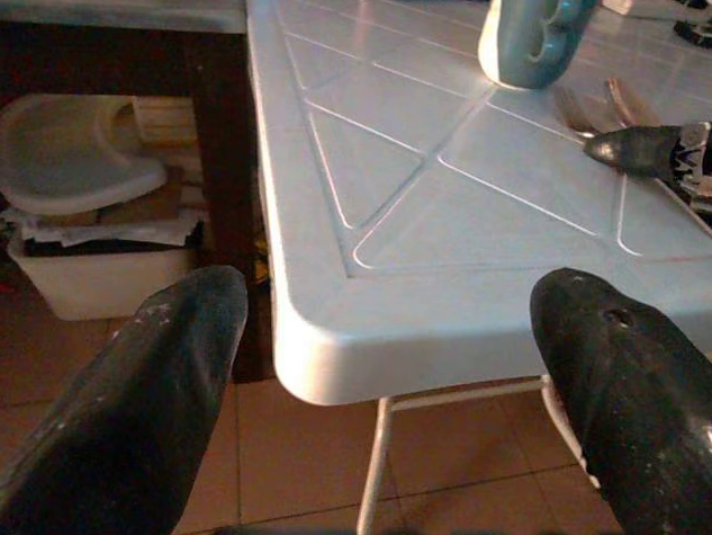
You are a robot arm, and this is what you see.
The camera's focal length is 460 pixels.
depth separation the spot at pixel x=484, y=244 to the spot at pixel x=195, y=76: 245 mm.
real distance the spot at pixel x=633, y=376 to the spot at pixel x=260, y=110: 286 mm.
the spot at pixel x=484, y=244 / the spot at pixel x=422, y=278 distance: 43 mm.
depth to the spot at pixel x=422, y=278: 204 mm.
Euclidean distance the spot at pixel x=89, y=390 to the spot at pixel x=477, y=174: 249 mm.
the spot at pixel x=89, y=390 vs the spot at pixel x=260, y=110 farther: The spot at pixel x=260, y=110.
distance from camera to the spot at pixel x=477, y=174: 273 mm.
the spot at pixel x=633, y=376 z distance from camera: 68 mm.
